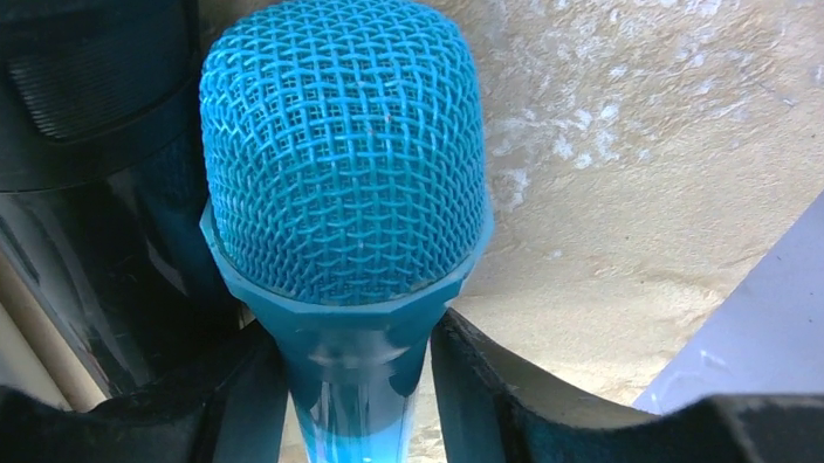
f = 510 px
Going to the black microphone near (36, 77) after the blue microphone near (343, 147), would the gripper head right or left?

left

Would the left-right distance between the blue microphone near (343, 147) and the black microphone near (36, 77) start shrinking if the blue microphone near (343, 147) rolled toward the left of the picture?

yes

